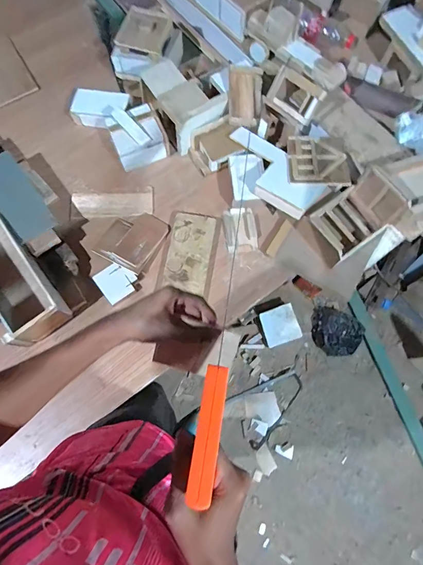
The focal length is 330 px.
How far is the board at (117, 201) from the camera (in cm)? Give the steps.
Endpoints: (72, 204), (153, 197)
Actual size ≈ 19.5 cm
Size in the image = √((153 − 72)² + (204 − 197)²) = 81 px
Distance from the camera = focal length × actual size ÷ size in the image = 330 × 19.5 ÷ 81 = 79.4 cm
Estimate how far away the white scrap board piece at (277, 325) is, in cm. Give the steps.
Endpoints: (273, 308), (286, 343)
Actual size ≈ 15.7 cm
Size in the image = √((286 − 273)² + (343 − 308)²) = 37 px
Distance from the camera = focal length × actual size ÷ size in the image = 330 × 15.7 ÷ 37 = 140.0 cm
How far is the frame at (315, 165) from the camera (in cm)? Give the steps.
Endpoints: (287, 163), (350, 163)
Actual size ≈ 14.1 cm
Size in the image = 350 − 287 = 63 px
Distance from the camera = focal length × actual size ÷ size in the image = 330 × 14.1 ÷ 63 = 73.9 cm
